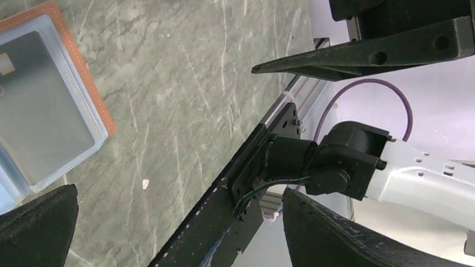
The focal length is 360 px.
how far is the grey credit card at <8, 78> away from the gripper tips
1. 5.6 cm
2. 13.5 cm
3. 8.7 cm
2
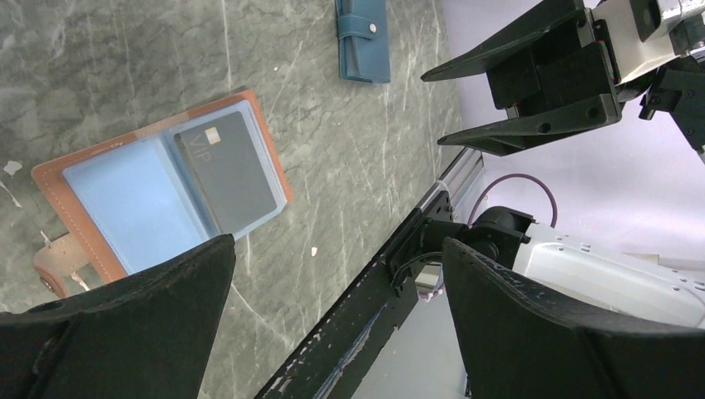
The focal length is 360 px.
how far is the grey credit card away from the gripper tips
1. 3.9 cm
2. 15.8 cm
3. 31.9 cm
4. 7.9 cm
2
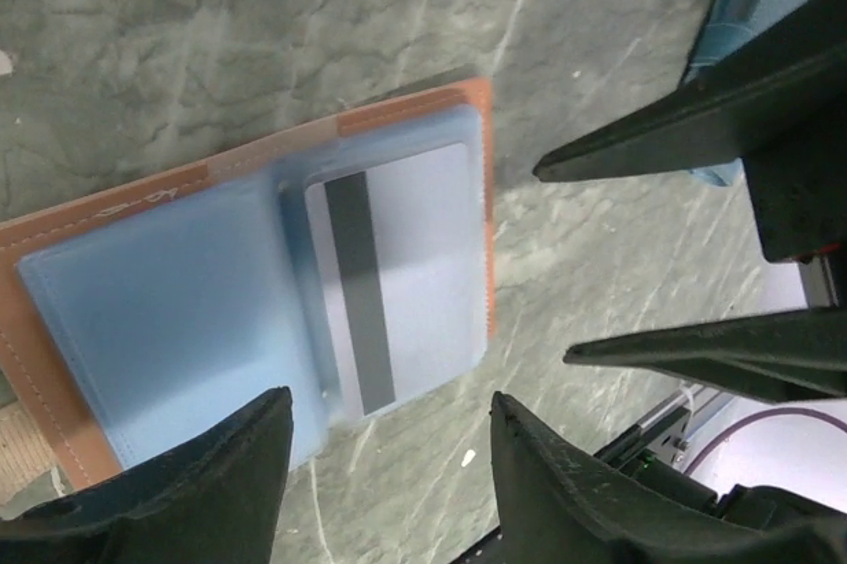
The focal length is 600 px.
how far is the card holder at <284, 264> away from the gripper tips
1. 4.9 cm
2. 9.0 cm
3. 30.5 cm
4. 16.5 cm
1
